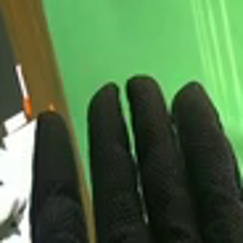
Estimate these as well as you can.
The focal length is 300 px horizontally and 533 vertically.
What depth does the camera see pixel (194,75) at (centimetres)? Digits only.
117.1
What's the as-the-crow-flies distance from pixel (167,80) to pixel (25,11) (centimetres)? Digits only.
81.7
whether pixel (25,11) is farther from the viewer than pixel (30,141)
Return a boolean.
True
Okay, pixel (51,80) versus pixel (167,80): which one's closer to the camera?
pixel (51,80)
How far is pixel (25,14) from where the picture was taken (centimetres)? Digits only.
43.3
